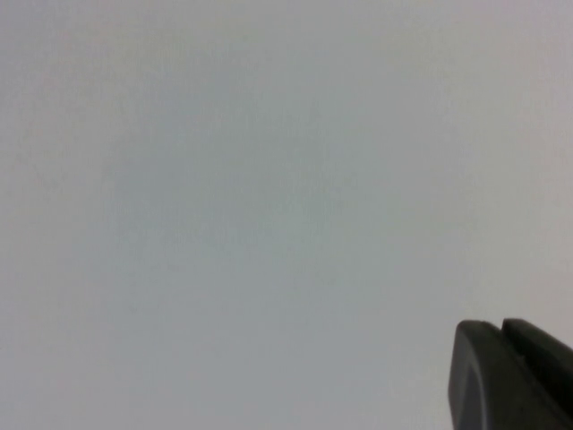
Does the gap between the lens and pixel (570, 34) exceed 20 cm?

Yes.

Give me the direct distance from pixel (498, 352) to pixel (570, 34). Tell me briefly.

Somewhere around 36.1 cm.

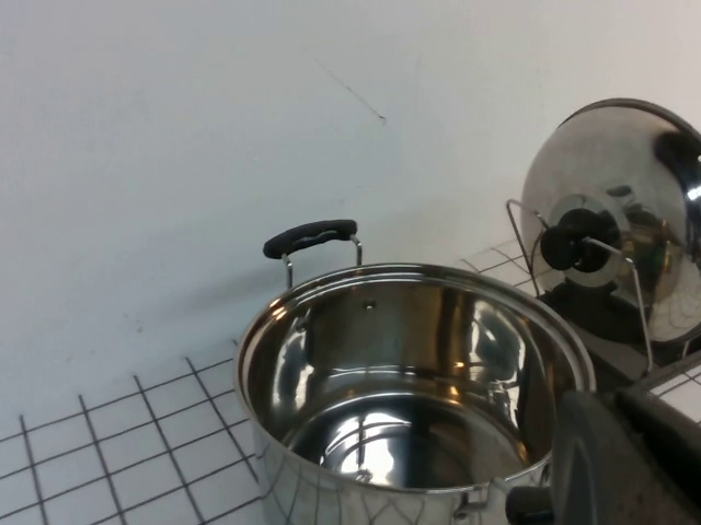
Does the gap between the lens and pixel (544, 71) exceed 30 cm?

Yes.

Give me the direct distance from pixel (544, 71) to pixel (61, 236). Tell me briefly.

Somewhere around 52.7 cm.

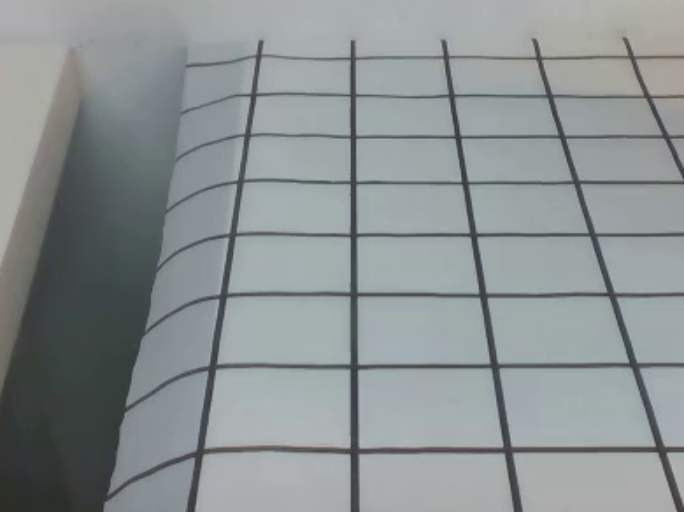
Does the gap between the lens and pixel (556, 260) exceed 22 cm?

Yes.

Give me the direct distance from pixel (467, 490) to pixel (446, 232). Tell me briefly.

Somewhere around 14.8 cm.

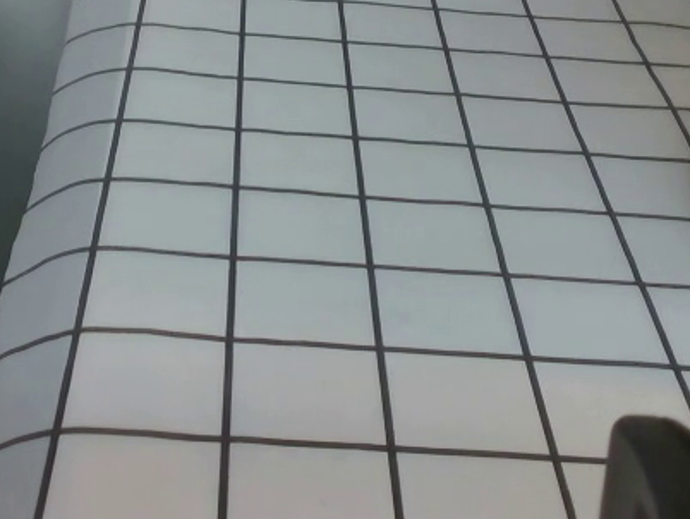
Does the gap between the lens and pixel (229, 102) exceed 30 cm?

Yes.

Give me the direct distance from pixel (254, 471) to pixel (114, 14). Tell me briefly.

Somewhere around 30.0 cm.

